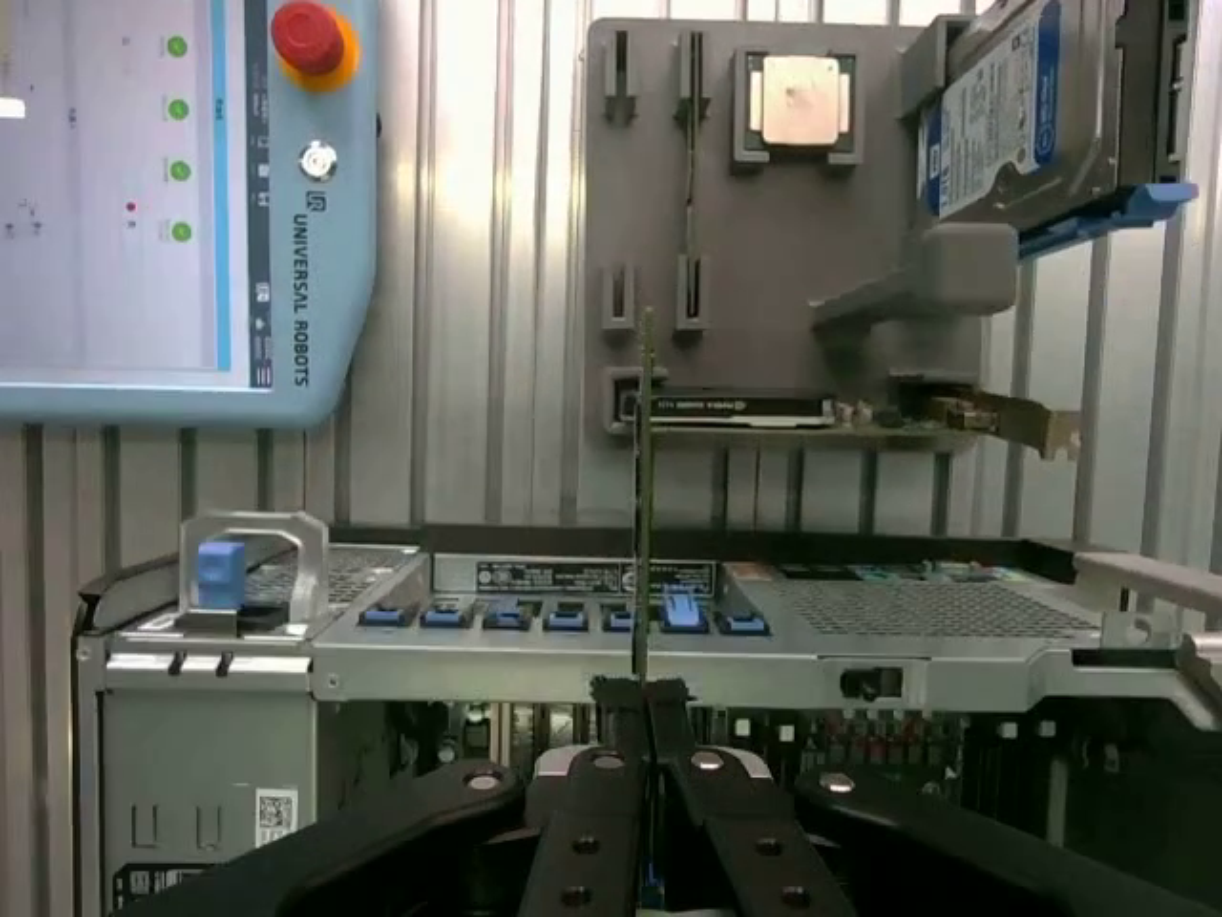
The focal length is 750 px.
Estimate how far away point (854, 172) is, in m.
0.38
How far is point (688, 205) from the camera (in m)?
0.38
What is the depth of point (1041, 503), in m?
0.41
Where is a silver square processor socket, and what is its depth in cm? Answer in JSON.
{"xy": [799, 104], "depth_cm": 36.7}
